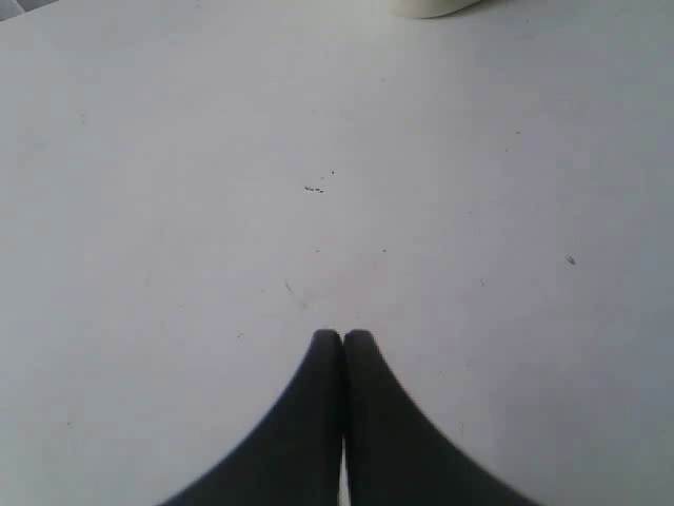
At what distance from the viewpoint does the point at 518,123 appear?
11.90 inches

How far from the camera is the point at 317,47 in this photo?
419 mm

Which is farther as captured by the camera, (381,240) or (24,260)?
(24,260)

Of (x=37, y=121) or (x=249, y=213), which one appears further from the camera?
(x=37, y=121)

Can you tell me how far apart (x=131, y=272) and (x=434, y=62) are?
0.24m

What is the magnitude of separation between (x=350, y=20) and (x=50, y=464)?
37.0cm

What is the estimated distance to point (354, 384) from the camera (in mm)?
91

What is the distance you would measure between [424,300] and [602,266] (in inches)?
3.07

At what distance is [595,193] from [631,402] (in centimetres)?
10.6

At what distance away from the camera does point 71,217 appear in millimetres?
351

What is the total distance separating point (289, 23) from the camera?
1.505ft

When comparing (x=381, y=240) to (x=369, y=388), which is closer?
(x=369, y=388)

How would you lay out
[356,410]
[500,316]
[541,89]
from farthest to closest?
[541,89]
[500,316]
[356,410]

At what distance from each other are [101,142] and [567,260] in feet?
1.11

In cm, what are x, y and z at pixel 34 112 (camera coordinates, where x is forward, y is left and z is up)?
(46.1, 26.5, 10.3)

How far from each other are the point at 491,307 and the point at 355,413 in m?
0.16

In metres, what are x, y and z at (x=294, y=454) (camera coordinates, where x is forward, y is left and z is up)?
(0.070, 0.005, -0.030)

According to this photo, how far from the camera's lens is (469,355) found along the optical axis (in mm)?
217

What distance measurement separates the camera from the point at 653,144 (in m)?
0.27

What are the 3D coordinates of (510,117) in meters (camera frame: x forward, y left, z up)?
(0.308, -0.104, 0.066)

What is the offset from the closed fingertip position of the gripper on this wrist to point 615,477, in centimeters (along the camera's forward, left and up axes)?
(5.5, -9.2, -5.1)

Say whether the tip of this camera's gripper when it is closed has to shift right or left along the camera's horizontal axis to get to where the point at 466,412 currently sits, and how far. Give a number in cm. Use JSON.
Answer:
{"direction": "right", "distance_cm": 4.9}

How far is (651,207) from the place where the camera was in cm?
24.2

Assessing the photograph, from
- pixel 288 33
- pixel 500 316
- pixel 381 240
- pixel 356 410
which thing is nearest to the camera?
pixel 356 410

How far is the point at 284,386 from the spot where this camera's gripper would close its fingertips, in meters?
0.12

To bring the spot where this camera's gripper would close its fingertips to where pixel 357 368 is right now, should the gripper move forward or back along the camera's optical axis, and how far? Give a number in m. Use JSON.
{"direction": "back", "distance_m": 0.023}

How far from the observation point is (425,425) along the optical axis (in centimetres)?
7.9
